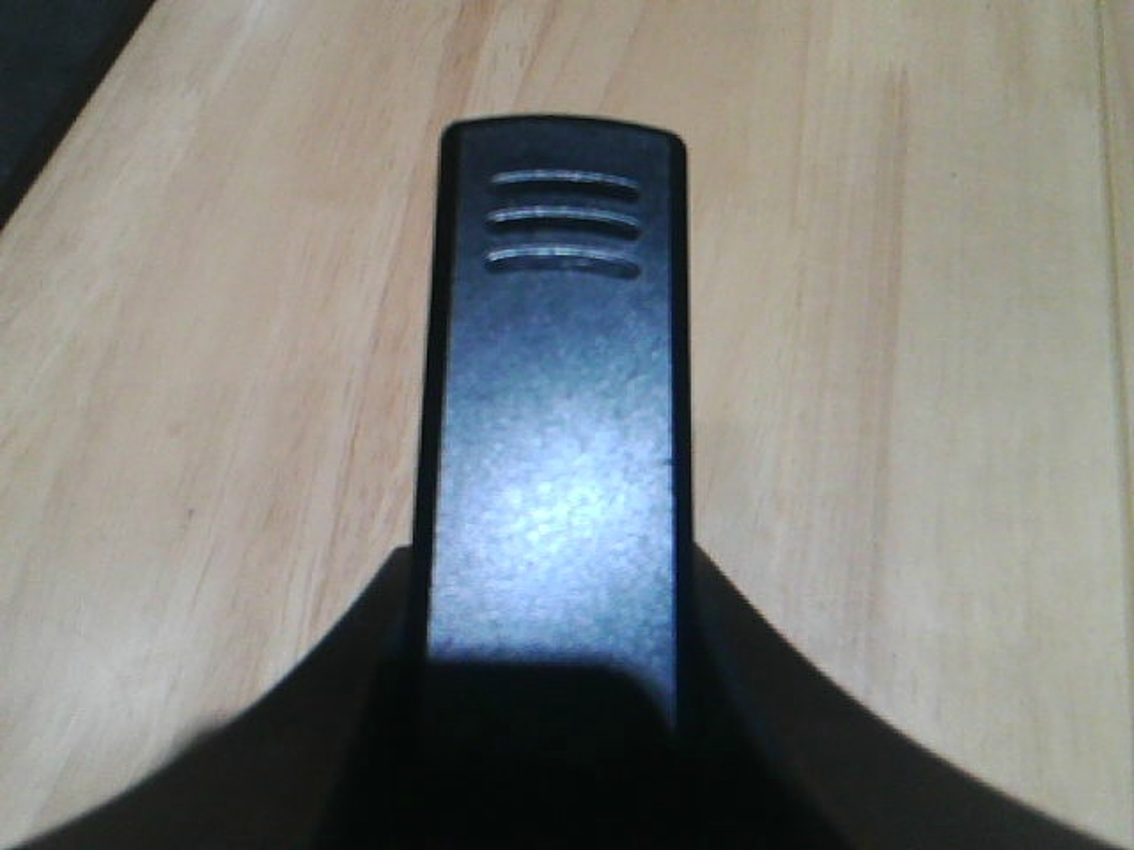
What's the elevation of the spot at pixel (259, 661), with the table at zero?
~0 centimetres

